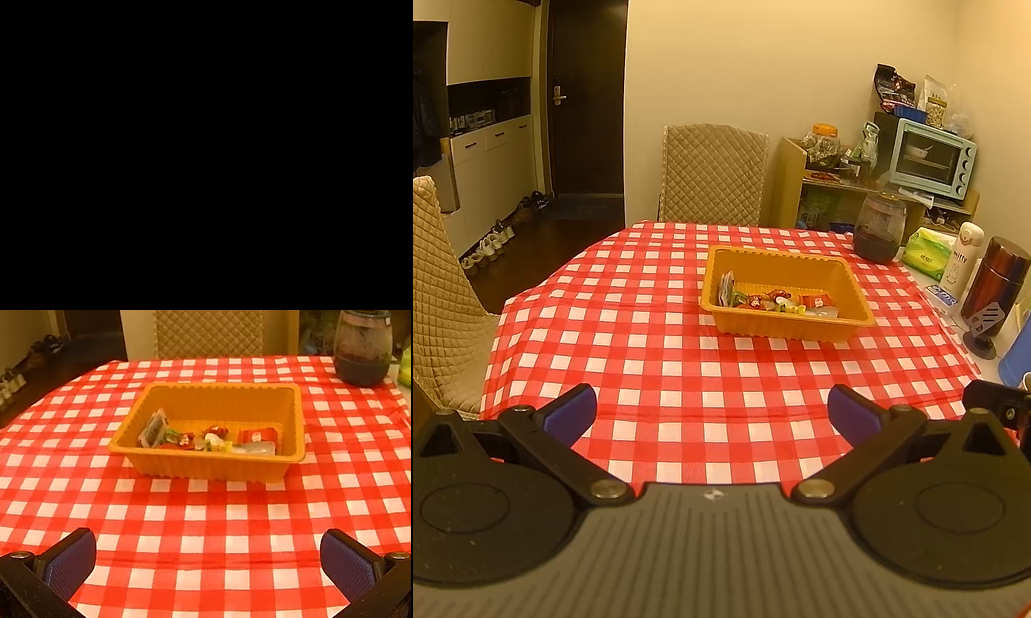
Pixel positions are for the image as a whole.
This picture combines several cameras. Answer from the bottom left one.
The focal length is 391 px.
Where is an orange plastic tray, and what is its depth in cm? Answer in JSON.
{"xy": [277, 461], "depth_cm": 49.8}
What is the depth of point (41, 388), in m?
2.693
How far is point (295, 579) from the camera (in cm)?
41.7
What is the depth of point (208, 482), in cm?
56.9
